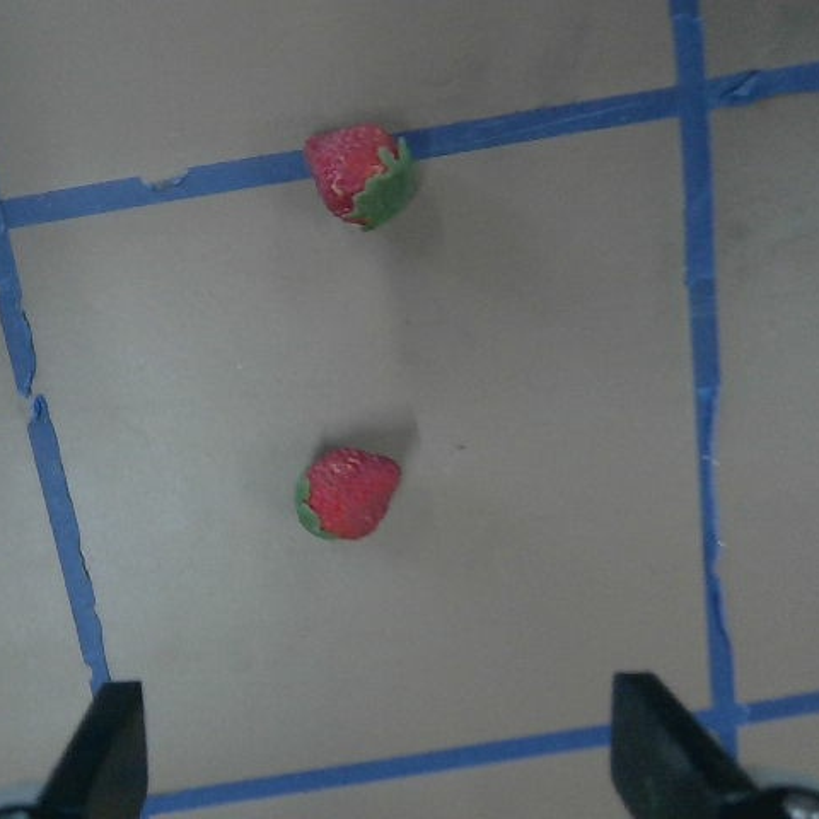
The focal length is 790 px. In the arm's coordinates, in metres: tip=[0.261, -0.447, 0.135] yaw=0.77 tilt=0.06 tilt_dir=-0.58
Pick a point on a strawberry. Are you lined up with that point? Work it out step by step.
Strawberry: pixel (365, 178)
Going straight down, the gripper lands at: (347, 528)
Error right in the image: about 0.008 m
Error up in the image: about 0.115 m
Image right, in the arm's axes = (cos(yaw), sin(yaw)) = (cos(0.77), sin(0.77)) = (0.718, 0.696)
Image up, in the arm's axes = (-sin(yaw), cos(yaw)) = (-0.696, 0.718)
Move = error right * image right + error up * image up = 0.008 * (0.718, 0.696) + 0.115 * (-0.696, 0.718) = (-0.074, 0.088) m
Goal = tip + move = (0.261, -0.447) + (-0.074, 0.088) = (0.187, -0.359) m
Length of the move = sqrt((-0.074)^2 + 0.088^2) = 0.115 m
Lined up (within 0.02 m)? 0.115 >= 0.02, so no
